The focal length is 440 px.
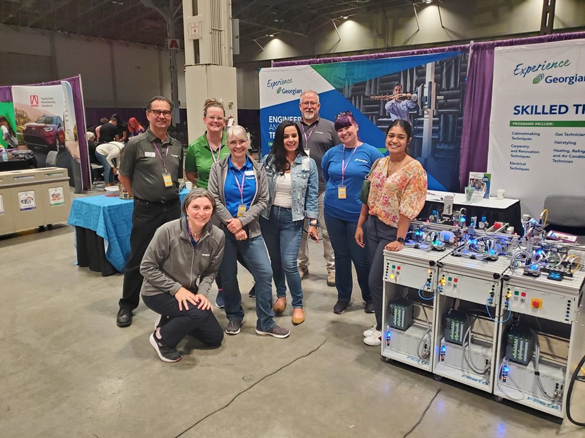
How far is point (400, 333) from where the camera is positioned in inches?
103

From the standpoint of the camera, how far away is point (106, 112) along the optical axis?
17047 mm

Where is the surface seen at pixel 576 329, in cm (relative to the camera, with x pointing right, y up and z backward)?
(129, -50, -202)

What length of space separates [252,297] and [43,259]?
2627mm

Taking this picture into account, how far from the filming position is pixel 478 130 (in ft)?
14.5

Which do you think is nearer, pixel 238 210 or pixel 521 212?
pixel 238 210

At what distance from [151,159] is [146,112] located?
0.35m

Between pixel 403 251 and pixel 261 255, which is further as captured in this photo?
pixel 261 255

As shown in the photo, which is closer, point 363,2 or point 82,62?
point 363,2

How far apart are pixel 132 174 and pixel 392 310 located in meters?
1.95

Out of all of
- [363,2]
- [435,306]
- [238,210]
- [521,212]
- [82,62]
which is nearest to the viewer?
[435,306]

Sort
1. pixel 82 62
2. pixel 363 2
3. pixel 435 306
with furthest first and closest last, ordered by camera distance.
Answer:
pixel 82 62, pixel 363 2, pixel 435 306

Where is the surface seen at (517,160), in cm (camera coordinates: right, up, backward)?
(213, 56, -421)

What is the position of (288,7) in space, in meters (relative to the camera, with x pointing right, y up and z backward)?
(-0.11, 6.55, -13.76)

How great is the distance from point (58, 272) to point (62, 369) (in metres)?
2.01

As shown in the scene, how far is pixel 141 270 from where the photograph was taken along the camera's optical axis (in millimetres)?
2678

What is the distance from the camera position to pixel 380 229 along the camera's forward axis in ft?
8.80

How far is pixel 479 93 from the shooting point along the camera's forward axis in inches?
171

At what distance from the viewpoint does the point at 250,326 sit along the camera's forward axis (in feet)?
10.4

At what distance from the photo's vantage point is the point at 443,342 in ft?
8.11

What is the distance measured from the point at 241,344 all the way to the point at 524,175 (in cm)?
308

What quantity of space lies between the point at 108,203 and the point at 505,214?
11.9 ft

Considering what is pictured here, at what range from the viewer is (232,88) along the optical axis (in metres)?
5.21
